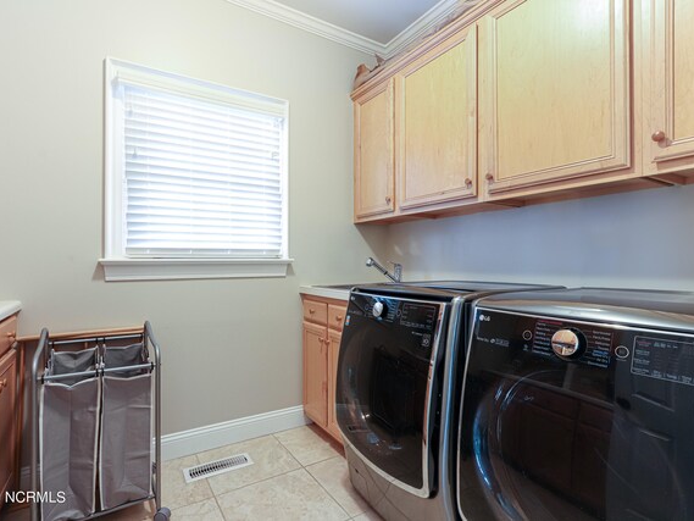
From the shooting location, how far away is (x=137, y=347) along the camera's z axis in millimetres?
1726

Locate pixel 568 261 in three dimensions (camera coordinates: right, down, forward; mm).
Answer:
(1047, 6, 1776)

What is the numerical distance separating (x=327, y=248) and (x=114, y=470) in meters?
1.65

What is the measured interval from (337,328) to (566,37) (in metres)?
1.68

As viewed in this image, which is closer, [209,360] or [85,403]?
[85,403]

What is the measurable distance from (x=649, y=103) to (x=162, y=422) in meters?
2.60

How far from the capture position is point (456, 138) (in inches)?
75.0

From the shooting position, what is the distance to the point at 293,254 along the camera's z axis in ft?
8.14

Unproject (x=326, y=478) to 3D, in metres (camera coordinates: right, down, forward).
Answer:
(-0.10, 1.10, 1.89)

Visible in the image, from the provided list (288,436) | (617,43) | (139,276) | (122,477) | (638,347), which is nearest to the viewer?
(638,347)

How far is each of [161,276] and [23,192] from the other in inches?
27.8

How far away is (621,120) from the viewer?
1303 millimetres

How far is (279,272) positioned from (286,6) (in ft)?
5.52

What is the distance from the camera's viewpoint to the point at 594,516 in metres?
0.89

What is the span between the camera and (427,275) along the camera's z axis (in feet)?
8.29

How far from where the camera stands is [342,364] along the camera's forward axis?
1.79 metres

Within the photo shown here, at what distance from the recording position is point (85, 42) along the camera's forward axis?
1872mm

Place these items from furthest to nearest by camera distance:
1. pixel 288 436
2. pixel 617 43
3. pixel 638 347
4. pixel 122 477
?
pixel 288 436, pixel 122 477, pixel 617 43, pixel 638 347

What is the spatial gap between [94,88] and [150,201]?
60 centimetres

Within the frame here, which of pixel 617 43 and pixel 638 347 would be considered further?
pixel 617 43

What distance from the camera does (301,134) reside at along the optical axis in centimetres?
250

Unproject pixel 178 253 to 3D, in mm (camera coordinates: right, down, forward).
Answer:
(-947, -41, 2116)

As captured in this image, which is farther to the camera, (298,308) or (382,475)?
(298,308)
